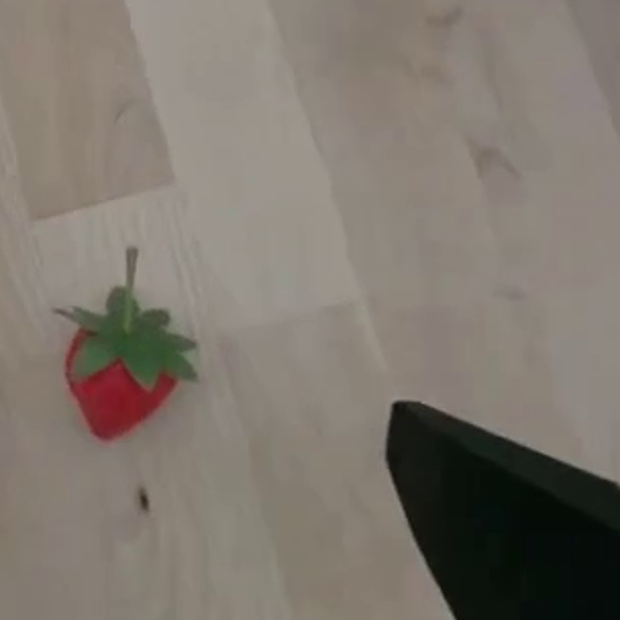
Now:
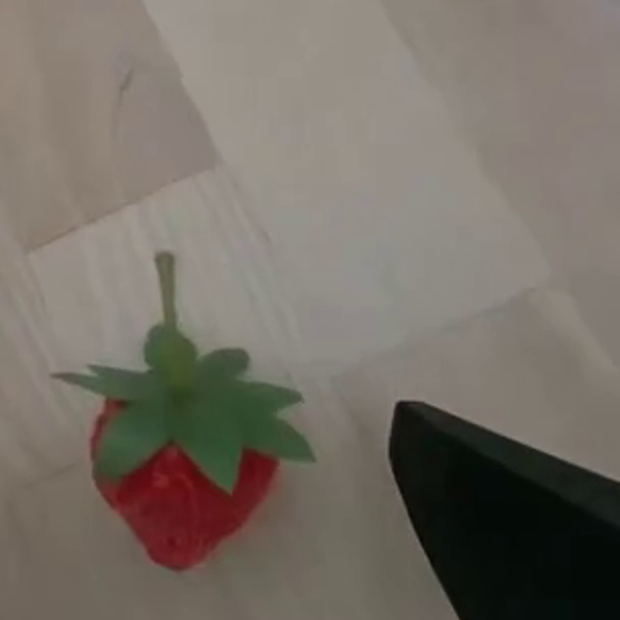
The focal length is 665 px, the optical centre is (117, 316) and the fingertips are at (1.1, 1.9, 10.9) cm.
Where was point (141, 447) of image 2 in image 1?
[100, 361]
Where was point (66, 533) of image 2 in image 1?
[36, 407]
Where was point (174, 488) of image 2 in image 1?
[114, 389]
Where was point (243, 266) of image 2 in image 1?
[178, 256]
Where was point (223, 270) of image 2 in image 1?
[164, 257]
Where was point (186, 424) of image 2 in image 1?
[128, 351]
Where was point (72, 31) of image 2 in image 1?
[87, 65]
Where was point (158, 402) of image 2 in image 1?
[113, 335]
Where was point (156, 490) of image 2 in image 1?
[103, 389]
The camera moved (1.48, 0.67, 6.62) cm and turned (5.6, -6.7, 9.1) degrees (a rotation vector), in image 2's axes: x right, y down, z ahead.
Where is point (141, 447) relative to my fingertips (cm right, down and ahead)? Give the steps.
In image 1: (100, 361)
Lens distortion: small
Corrected for the turn = (100, 361) rotated by (-5.6, 6.7, -9.1) degrees = (191, 423)
Parallax in x = 191 - 141 = 50 px
Pixels from centre = 191 - 117 = 74 px
Depth = (focal length * move right - pixels from centre * move ahead) / parallax = (665 * 1.48 - 74 * 6.62) / 50 = (984.2 - 489.88) / 50 = 494.32 / 50 = 9.9 cm
Right of the camera = (x - centre x) * depth / focal length = (141 - 117) * 9.9 / 665 = 0.4 cm
Down from the camera = (y - centre y) * depth / focal length = (447 - 316) * 9.9 / 665 = 2.0 cm
Offset = (right, down, depth) - fingertips = (0.4, 2.0, 9.9) - (1.1, 1.9, 10.9) = (-0.7, 0.1, -1.0) cm
If I closed now, would that point be between the fingertips? yes
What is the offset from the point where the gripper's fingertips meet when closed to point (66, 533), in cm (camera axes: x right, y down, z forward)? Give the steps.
In image 1: (36, 407)
Lens distortion: small
Corrected for the turn = (36, 407) rotated by (-5.6, 6.7, -9.1) degrees = (134, 479)
Parallax in x = 134 - 66 = 68 px
Pixels from centre = 134 - 117 = 17 px
Depth = (focal length * move right - pixels from centre * move ahead) / parallax = (665 * 1.48 - 17 * 6.62) / 68 = (984.2 - 112.54) / 68 = 871.66 / 68 = 12.8 cm
Right of the camera = (x - centre x) * depth / focal length = (66 - 117) * 12.8 / 665 = -1.0 cm
Down from the camera = (y - centre y) * depth / focal length = (533 - 316) * 12.8 / 665 = 4.2 cm
Offset = (right, down, depth) - fingertips = (-1.0, 4.2, 12.8) - (1.1, 1.9, 10.9) = (-2.1, 2.3, 1.9) cm
If I closed now, would that point be between the fingertips? no
